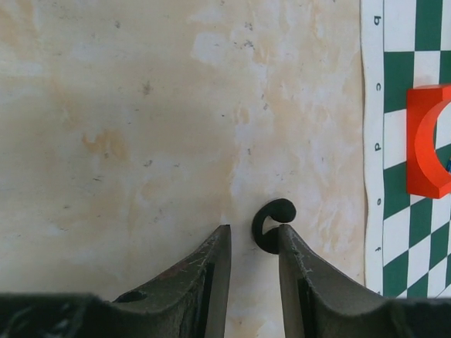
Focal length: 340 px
the chessboard at x=422, y=262 along-axis offset from the gripper tips: 5.5 cm
left or right from the fingertips to the chessboard at x=422, y=262: Right
